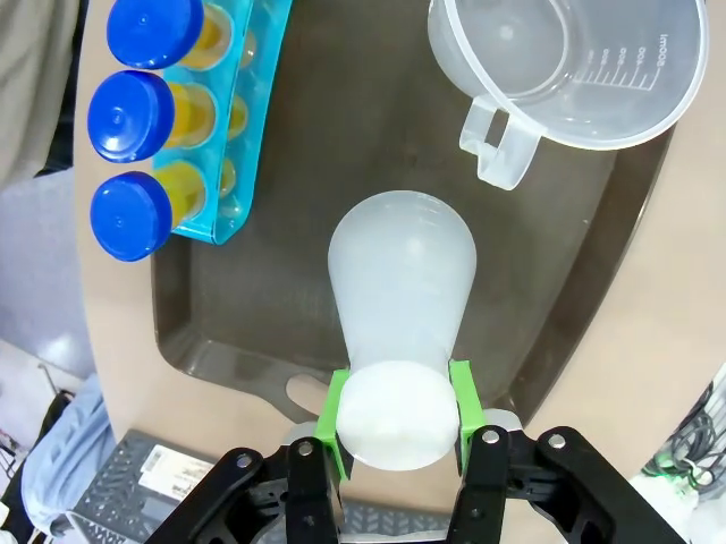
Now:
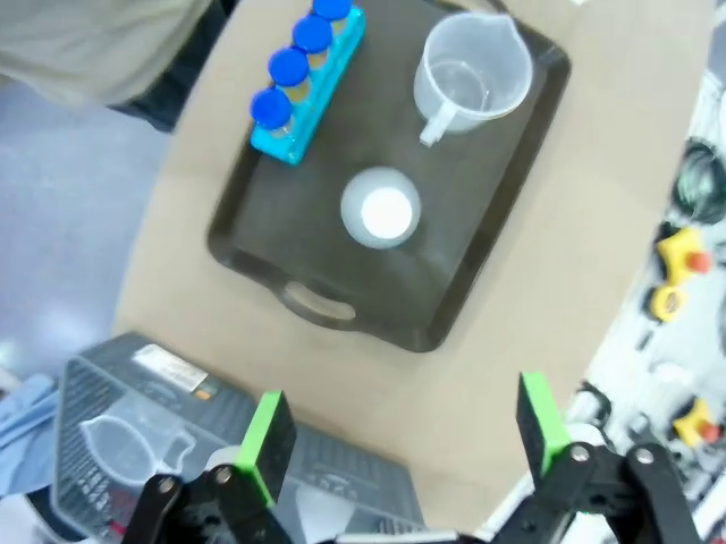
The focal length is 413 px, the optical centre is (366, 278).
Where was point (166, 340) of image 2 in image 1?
[168, 436]
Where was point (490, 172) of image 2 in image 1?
[588, 168]
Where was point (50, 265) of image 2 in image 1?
[72, 265]
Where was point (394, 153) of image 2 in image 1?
[414, 163]
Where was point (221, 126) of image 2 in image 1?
hidden
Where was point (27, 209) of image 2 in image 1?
[33, 217]
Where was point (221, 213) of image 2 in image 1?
[165, 314]
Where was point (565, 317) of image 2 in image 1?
[682, 349]
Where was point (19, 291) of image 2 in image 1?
[51, 298]
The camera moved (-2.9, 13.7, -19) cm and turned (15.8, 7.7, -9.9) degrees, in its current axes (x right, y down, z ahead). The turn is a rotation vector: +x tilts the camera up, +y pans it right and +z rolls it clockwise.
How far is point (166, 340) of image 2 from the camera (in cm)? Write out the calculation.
In image 1: (168, 436)
Lens distortion: too large to triangulate
Depth by eye ≈ 48.0 cm
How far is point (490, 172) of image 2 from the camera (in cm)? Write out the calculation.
In image 1: (588, 168)
Lens distortion: too large to triangulate
Depth by eye ≈ 43.7 cm
